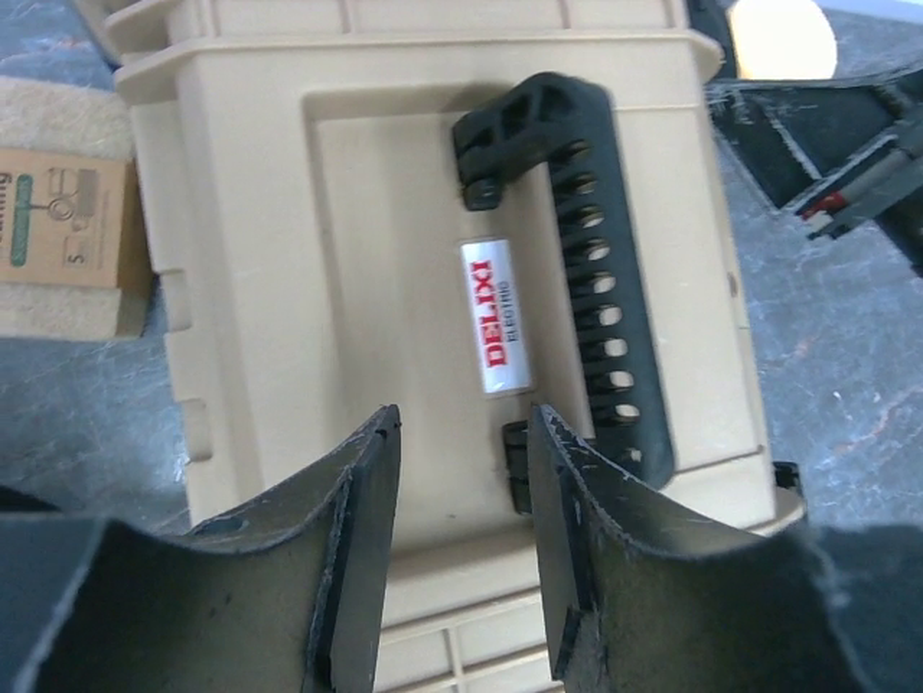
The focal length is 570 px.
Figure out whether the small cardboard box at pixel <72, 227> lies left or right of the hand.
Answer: To line up with the small cardboard box at pixel <72, 227>, the gripper must shift left.
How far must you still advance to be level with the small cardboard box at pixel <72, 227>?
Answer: Projected onto the approach axis, the distance from the fingertips to the small cardboard box at pixel <72, 227> comes to 0.178 m.
